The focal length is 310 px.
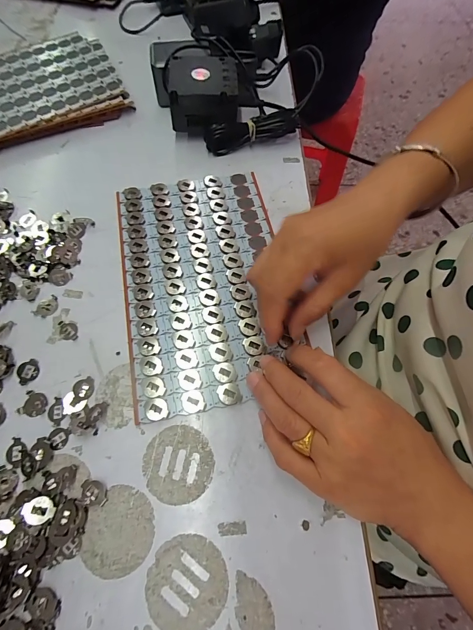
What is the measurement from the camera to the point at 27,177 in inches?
13.90

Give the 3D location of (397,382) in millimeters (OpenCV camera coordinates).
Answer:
(139, 59, 274)

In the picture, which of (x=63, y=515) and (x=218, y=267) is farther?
(x=218, y=267)

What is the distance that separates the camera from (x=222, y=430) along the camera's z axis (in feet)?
0.811

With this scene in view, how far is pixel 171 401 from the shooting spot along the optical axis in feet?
0.827

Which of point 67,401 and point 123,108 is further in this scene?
point 123,108

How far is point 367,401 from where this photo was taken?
20.5 centimetres

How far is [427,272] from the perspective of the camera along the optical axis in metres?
0.281

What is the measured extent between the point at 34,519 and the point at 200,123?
0.405 meters

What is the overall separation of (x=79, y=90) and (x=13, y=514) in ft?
1.525

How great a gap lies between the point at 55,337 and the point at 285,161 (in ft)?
1.040

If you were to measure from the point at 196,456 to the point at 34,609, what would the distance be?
0.133 m

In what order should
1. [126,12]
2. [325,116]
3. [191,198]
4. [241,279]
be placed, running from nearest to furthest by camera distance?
[241,279] < [191,198] < [126,12] < [325,116]

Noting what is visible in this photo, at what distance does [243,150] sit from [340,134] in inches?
29.21

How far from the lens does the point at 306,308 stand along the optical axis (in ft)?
0.817

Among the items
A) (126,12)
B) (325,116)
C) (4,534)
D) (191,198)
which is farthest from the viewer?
(325,116)

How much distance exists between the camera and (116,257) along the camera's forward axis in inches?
12.36

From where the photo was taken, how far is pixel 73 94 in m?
0.391

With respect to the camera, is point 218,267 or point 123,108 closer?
point 218,267

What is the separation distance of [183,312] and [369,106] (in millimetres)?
1815

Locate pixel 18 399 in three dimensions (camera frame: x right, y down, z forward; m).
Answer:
(-0.180, 0.070, 0.250)

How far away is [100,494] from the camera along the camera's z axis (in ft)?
0.730

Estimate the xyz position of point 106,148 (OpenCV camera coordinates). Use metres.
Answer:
(-0.161, -0.205, 0.380)
